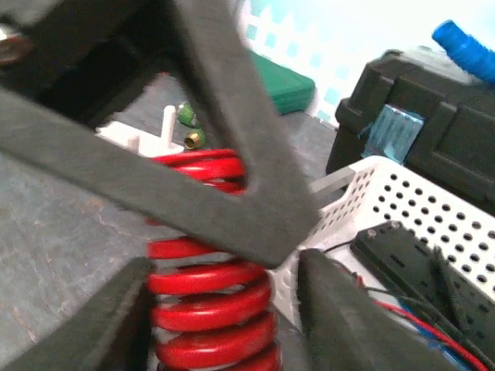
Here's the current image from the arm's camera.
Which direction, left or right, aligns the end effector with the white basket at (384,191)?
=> right
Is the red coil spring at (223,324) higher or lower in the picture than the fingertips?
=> lower
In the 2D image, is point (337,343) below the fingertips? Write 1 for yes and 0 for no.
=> 1
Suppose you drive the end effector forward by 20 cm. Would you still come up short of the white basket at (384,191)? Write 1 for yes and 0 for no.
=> 1
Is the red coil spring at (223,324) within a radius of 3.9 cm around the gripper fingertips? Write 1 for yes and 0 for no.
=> 1
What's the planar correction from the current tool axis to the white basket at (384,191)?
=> right 18.8 cm, then down 15.5 cm
